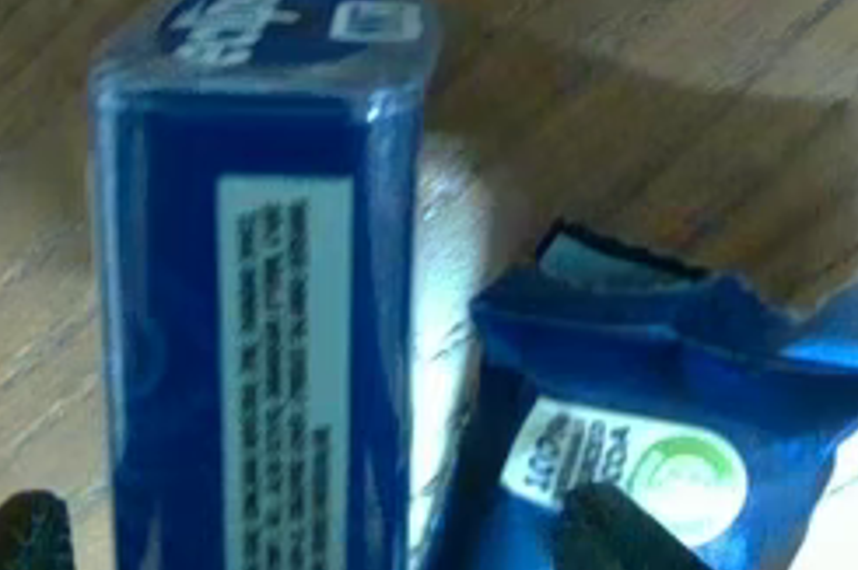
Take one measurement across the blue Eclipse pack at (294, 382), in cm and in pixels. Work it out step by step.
Real size ~ 1.9 cm
Edges: (110, 382), (407, 382)
Apparent size = 407 - 110 = 297 px
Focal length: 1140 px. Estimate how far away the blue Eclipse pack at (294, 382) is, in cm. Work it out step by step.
Distance = focal length * real size / apparent size = 1140 * 1.9 / 297 = 7.3 cm
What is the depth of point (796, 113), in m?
0.10
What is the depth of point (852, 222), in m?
0.10
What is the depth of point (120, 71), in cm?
6.8
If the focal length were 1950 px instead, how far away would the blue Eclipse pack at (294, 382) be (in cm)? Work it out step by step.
Distance = focal length * real size / apparent size = 1950 * 1.9 / 297 = 12.5 cm
